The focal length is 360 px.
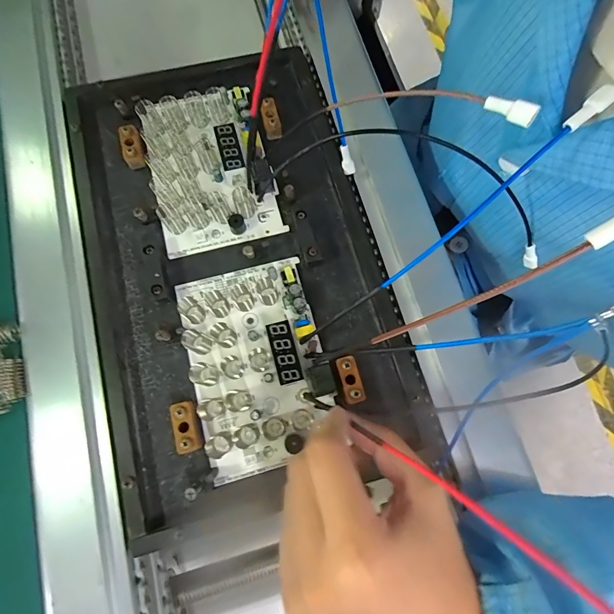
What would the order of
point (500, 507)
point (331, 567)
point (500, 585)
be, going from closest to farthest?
point (331, 567) < point (500, 585) < point (500, 507)

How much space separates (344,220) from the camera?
272 millimetres

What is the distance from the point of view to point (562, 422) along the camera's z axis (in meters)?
1.011

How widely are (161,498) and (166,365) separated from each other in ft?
0.269

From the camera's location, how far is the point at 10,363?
0.729ft

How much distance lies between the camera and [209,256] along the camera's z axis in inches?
10.42

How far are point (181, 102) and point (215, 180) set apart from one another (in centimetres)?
7.4

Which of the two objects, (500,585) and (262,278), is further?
(262,278)

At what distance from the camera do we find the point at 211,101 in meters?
0.291

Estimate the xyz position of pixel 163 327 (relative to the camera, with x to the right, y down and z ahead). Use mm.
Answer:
(-101, 14, 249)

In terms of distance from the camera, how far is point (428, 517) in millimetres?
158

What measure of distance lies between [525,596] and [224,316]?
0.215 m

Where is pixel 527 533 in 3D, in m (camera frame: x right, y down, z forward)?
(0.112, 0.115, 0.182)

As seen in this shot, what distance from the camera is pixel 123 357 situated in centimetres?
24.1

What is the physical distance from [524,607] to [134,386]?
234 millimetres

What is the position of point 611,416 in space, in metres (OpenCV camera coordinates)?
(0.837, 0.302, 0.983)

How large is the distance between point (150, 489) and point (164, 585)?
0.075 metres

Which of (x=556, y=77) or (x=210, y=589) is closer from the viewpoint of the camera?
(x=556, y=77)

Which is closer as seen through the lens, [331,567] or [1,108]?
[331,567]

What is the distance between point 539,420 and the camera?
1029 millimetres

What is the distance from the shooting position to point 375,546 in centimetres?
13.5

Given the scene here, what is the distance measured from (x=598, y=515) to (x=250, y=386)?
0.214m

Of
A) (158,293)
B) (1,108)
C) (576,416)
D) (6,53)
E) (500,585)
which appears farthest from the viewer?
(576,416)
